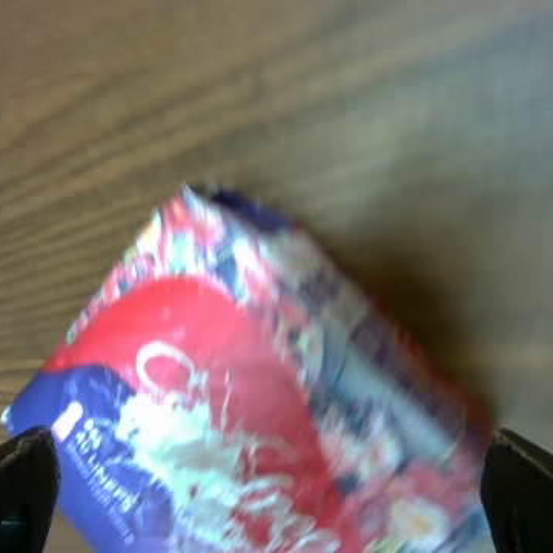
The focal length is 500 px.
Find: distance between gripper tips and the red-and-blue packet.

Approximately 4.4 cm.

